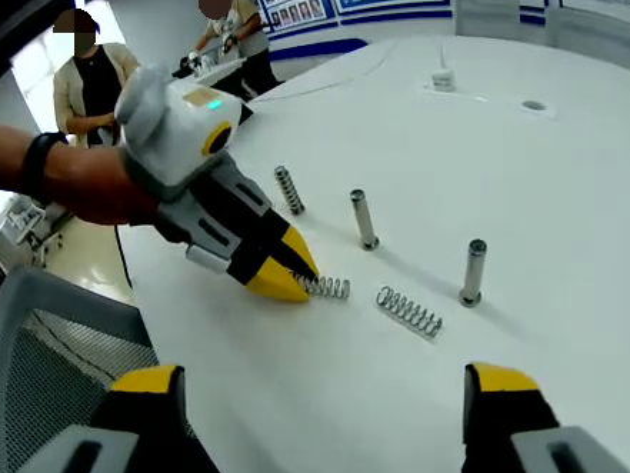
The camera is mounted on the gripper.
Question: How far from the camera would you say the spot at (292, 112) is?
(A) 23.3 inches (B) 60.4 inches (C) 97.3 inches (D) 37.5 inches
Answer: (A)

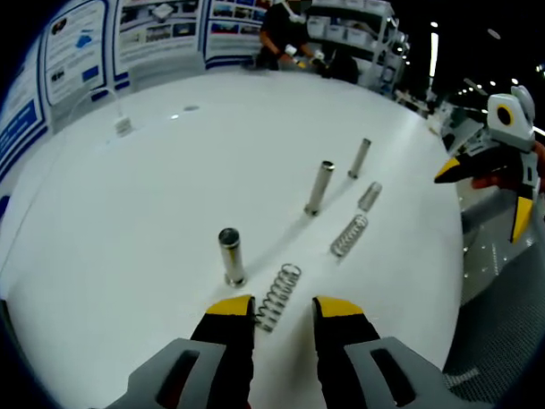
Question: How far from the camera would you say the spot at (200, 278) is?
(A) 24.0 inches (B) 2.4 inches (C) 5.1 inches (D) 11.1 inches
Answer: (C)

